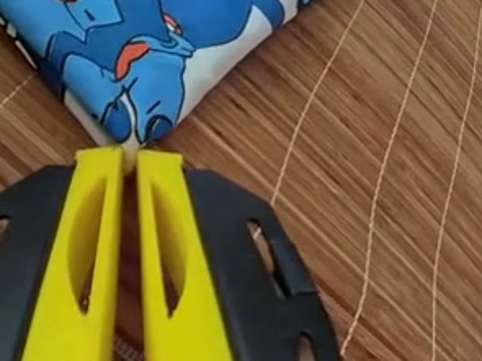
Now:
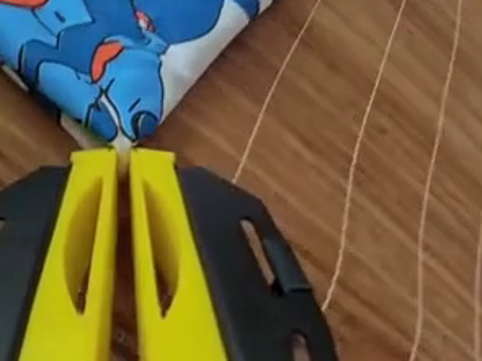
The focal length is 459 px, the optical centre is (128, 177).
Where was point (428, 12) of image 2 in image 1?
[448, 45]
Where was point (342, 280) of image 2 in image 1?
[363, 317]
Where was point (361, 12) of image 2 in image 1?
[385, 42]
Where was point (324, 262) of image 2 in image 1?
[344, 297]
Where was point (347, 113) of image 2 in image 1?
[369, 145]
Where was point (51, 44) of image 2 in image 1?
moved
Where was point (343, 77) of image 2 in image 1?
[367, 108]
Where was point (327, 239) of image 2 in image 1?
[348, 274]
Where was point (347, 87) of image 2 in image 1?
[369, 118]
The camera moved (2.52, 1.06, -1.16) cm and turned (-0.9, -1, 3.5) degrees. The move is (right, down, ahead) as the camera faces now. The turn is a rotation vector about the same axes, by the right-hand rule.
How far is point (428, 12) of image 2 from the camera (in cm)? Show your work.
In image 1: (448, 45)
Lens distortion: too large to triangulate
Depth ~ 53.5 cm
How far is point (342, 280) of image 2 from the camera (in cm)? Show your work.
In image 1: (363, 317)
Lens distortion: too large to triangulate
Depth ~ 31.6 cm
